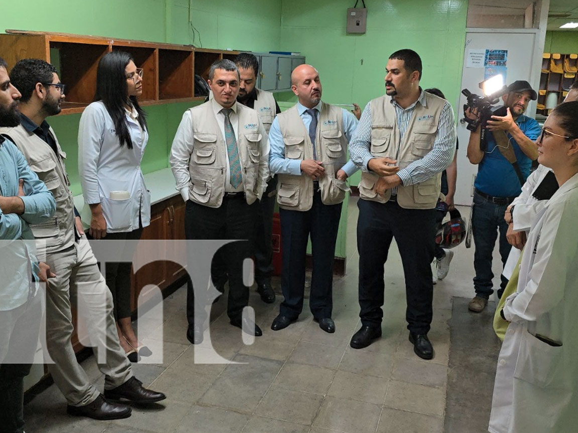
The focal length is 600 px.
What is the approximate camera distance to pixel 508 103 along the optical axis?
387 centimetres

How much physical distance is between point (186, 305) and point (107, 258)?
925 millimetres

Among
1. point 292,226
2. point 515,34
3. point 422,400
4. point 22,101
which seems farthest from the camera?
point 515,34

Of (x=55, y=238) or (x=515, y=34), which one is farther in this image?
(x=515, y=34)

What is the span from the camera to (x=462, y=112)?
769 cm

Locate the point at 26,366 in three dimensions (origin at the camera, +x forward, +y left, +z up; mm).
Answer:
(2354, 1051, -603)

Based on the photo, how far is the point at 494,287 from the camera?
4791 mm

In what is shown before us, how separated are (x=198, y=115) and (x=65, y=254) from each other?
1.25m

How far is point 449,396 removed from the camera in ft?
10.4

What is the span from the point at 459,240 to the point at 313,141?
154cm

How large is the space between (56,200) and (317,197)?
166cm

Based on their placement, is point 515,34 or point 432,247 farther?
point 515,34

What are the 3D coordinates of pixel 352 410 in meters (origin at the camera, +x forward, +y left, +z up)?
(3.00, -0.31, -0.96)

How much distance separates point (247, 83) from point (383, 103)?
3.36 feet

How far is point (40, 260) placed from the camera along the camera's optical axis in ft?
8.05

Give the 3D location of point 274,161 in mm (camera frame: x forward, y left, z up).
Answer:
(3641, 89, 334)

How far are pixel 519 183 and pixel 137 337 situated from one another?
2596 millimetres

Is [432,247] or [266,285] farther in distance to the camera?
[266,285]

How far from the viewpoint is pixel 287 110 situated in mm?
3698

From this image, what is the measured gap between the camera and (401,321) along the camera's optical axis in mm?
4106

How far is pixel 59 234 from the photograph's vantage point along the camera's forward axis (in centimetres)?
252

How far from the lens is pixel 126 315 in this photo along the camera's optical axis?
136 inches

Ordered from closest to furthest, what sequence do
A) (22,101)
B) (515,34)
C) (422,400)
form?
1. (22,101)
2. (422,400)
3. (515,34)
